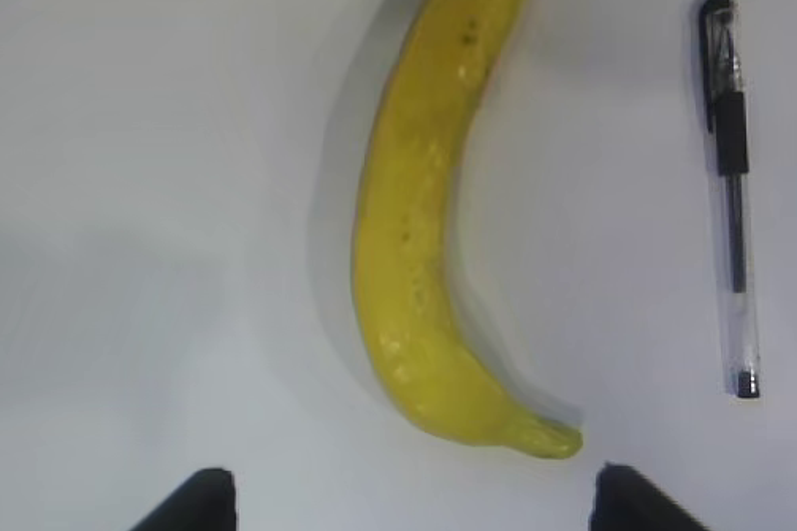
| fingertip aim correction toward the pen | Right: 0.11 m / up: 0.07 m. |
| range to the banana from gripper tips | 0.15 m. |
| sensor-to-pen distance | 0.29 m. |
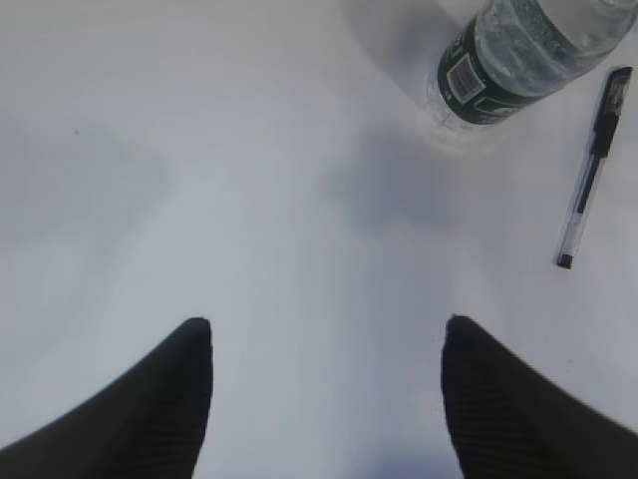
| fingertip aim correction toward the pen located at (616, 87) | Right: 0.20 m / up: 0.04 m. |
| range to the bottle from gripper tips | 0.18 m. |
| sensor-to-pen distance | 0.35 m. |
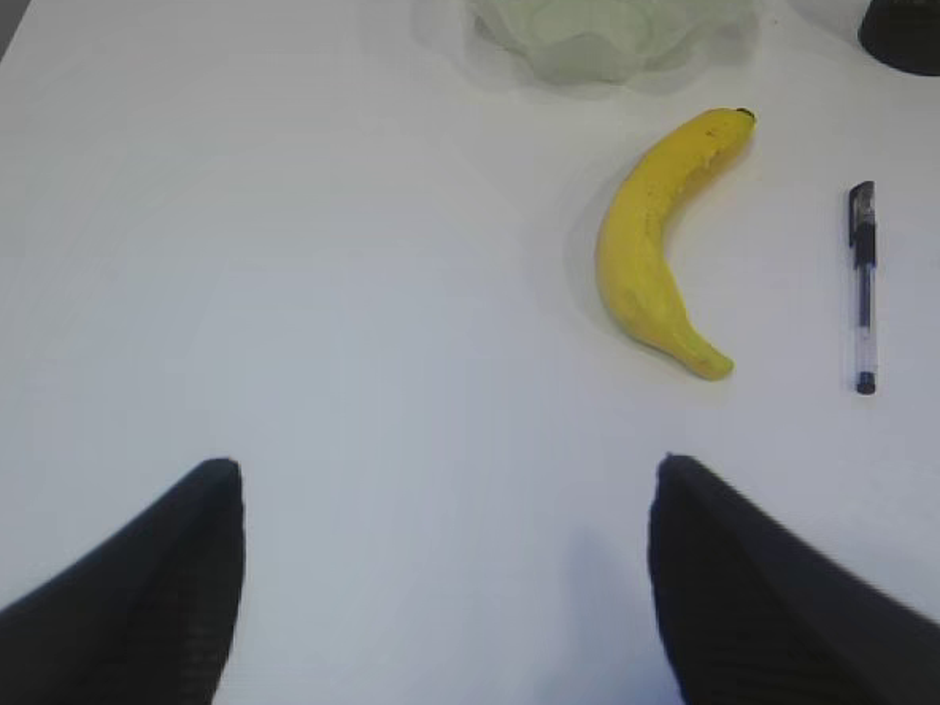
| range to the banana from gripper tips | 0.30 m. |
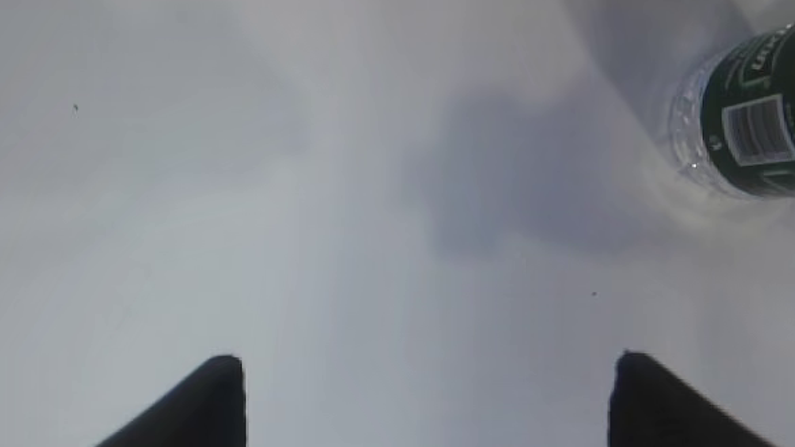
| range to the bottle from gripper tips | 0.15 m. |
